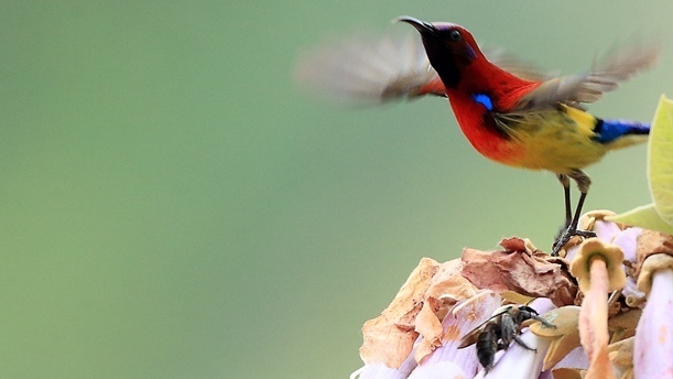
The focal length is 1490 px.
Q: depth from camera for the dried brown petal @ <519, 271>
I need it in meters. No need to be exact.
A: 0.48m
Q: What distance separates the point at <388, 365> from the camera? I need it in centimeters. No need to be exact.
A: 51cm
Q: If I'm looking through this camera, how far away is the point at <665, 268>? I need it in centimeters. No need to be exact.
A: 45cm
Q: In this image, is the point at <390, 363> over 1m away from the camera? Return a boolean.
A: False
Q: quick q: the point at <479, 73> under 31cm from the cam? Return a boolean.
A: False
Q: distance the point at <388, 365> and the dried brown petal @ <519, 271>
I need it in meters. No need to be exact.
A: 0.06m
